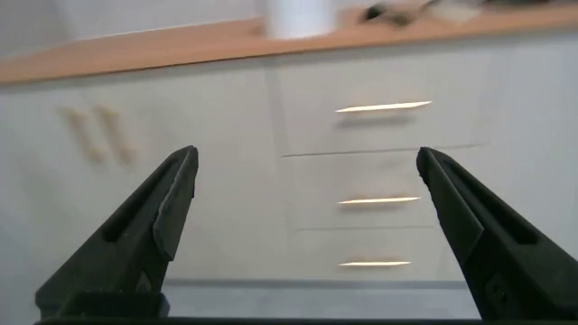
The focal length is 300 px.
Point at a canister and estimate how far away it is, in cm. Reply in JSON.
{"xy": [300, 16], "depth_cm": 50.6}
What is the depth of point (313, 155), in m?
0.664
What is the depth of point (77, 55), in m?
0.645
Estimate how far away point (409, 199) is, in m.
0.709
